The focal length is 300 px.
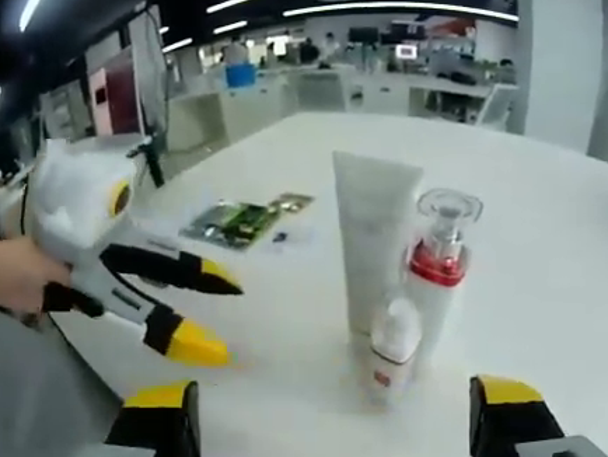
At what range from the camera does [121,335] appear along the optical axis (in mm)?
316

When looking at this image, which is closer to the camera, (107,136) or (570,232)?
(570,232)

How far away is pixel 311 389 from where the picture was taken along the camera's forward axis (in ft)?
0.79

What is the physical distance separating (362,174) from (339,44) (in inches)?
201.06

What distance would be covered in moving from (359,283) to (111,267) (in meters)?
0.20

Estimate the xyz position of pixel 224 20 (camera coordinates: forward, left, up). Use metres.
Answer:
(4.124, 1.469, 3.646)

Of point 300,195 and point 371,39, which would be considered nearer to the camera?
point 300,195

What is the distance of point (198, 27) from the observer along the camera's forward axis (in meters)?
4.12

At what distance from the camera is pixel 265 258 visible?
0.41 m

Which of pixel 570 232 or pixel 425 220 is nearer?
pixel 425 220

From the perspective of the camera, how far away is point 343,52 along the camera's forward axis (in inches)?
168.08

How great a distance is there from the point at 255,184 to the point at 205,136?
327.4 centimetres

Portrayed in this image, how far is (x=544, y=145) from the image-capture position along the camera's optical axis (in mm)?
786

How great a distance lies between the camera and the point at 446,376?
0.23 m

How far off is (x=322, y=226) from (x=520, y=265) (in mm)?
305

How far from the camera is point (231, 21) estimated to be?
4.15 metres

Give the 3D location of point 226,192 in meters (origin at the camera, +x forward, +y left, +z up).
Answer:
(0.617, 0.167, 0.077)

